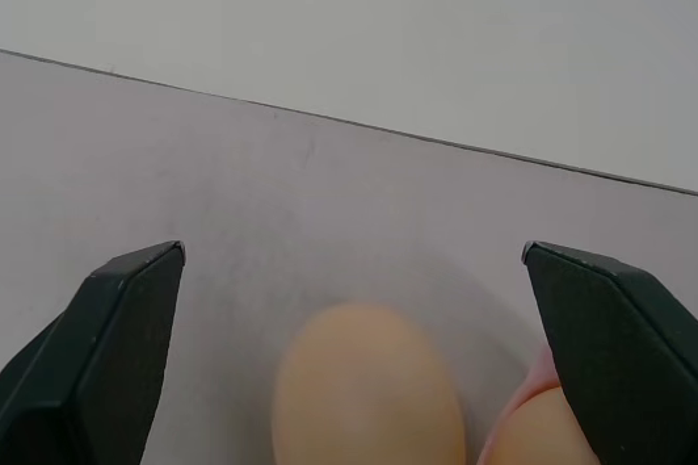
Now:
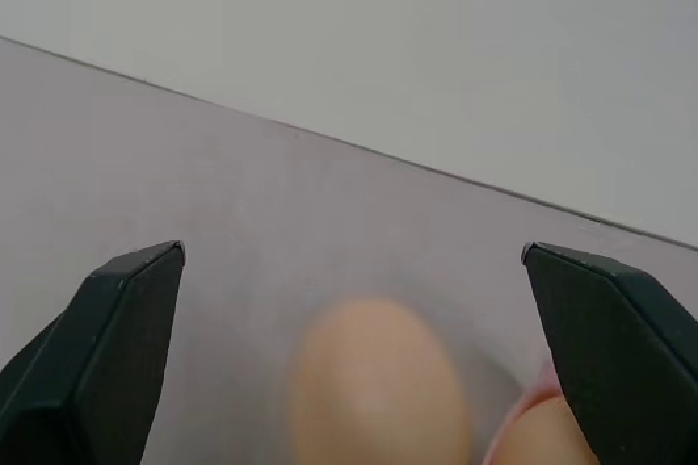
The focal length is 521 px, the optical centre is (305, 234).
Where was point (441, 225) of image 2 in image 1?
[440, 201]
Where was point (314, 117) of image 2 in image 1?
[294, 91]
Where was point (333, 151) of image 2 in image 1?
[317, 128]
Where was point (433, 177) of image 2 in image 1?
[429, 146]
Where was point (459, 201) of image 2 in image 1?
[459, 171]
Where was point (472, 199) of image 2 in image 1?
[474, 166]
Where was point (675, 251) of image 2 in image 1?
out of view
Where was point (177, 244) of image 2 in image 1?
on the gripper
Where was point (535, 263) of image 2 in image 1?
on the gripper
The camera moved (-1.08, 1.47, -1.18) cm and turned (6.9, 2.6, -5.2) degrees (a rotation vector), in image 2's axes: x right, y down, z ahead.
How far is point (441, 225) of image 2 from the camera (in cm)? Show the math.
Same point in image 1: (440, 201)
Lens distortion: small
With the camera's turn undone = (440, 201) rotated by (-6.9, -2.6, 5.2) degrees = (415, 275)
Parallax in y = 275 − 225 = 50 px
Pixels from centre = 275 − 234 = 41 px
Depth = (focal length × move down − pixels from centre × move ahead) ÷ parallax = (521 × 1.47 − 41 × (-1.18)) ÷ 50 = (765.87 − (-48.38)) ÷ 50 = 814.25 ÷ 50 = 16.3 cm
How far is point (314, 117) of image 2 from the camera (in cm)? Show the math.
Same point in image 1: (294, 91)
Lens distortion: small
With the camera's turn undone = (294, 91) rotated by (-6.9, -2.6, 5.2) degrees = (281, 155)
Parallax in y = 155 − 117 = 38 px
Pixels from centre = 155 − 234 = -79 px
Depth = (focal length × move down − pixels from centre × move ahead) ÷ parallax = (521 × 1.47 − (-79) × (-1.18)) ÷ 38 = (765.87 − 93.22) ÷ 38 = 672.65 ÷ 38 = 17.7 cm
